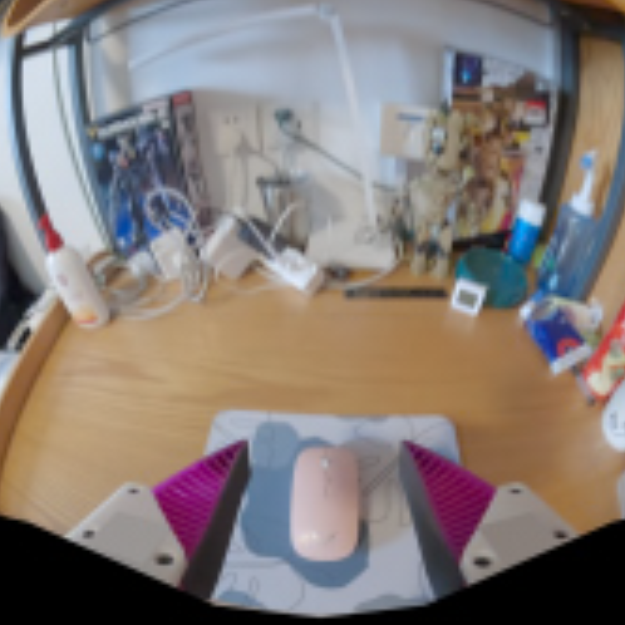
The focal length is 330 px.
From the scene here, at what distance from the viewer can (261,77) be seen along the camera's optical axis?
437 mm

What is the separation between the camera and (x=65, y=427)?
1.083ft

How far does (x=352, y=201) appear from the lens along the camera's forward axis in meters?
0.586

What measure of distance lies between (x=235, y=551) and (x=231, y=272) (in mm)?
401

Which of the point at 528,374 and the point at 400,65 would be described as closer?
the point at 528,374

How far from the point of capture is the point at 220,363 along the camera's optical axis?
406mm

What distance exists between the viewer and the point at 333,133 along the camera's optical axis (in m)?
0.501

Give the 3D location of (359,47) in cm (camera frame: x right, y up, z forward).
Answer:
(7.1, 42.5, 39.1)

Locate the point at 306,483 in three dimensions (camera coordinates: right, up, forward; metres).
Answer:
(-0.006, -0.146, 0.255)

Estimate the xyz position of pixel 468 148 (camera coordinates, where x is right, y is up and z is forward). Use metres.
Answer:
(0.208, 0.222, 0.367)

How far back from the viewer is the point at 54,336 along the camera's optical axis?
456 millimetres

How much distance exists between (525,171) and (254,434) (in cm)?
56.9

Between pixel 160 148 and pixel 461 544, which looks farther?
pixel 160 148

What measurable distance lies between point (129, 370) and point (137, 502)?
1.217 ft

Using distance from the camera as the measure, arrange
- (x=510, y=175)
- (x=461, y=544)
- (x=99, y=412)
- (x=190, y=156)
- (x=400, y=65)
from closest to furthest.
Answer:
(x=461, y=544), (x=99, y=412), (x=400, y=65), (x=510, y=175), (x=190, y=156)

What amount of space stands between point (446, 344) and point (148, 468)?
1.291ft

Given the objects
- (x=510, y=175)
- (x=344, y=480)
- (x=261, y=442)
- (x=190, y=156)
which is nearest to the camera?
(x=344, y=480)

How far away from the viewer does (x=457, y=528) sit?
0.076 meters

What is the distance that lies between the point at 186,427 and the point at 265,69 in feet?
1.772

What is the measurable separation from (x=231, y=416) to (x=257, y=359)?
85 millimetres

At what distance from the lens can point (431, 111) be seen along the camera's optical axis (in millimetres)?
415

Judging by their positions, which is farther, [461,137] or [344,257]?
[344,257]

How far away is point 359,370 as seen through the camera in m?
0.386
